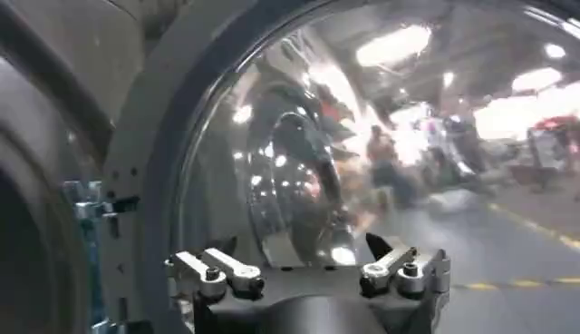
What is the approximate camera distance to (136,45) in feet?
1.39

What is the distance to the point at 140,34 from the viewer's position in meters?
0.43

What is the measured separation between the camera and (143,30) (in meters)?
0.44

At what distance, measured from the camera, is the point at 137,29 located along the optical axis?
431 millimetres

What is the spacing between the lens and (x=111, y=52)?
15.34 inches

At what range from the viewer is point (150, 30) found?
45.2 cm

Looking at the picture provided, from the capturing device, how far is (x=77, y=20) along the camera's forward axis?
358mm
